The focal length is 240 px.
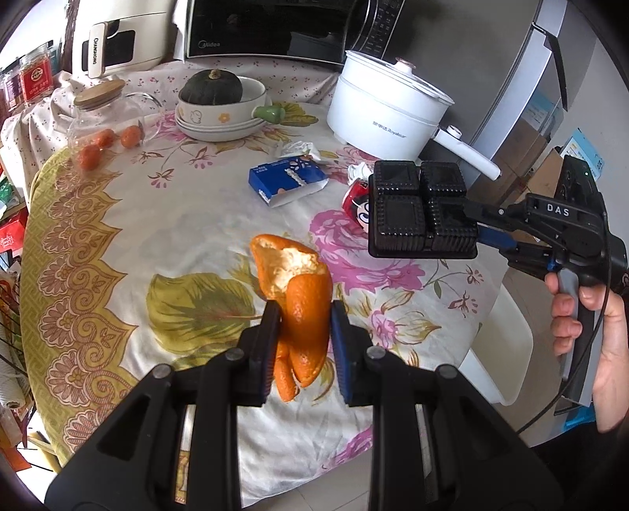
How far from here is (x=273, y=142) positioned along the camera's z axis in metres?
0.375

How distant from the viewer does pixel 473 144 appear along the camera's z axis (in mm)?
466

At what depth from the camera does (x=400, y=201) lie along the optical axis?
0.215 meters

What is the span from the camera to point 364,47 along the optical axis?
0.400m

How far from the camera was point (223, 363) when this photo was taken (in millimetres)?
72

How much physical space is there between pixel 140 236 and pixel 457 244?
0.326 meters

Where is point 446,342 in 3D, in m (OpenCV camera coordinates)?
(0.167, 0.110, 0.231)

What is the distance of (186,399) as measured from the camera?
65 millimetres

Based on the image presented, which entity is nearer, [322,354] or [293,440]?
[322,354]

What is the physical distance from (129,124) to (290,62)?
360mm

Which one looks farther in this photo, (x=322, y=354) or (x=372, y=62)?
(x=372, y=62)

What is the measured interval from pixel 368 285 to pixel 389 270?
0.134 feet

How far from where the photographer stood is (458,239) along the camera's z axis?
19.0cm

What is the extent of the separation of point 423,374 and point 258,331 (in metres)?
0.066

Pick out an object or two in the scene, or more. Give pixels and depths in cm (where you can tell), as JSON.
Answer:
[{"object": "fridge", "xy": [550, 79]}, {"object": "blue box", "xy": [289, 182], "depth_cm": 29.0}, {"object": "white electric pot", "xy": [387, 105], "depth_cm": 33.4}, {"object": "microwave", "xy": [271, 28]}, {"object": "black tray", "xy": [423, 210], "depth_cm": 21.0}, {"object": "dark squash", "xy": [218, 102], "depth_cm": 29.7}]

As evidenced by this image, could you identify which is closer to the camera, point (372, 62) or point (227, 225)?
point (227, 225)

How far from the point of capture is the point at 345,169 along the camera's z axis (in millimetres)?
383

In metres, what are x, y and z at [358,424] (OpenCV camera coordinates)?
(0.049, 0.157, 0.169)
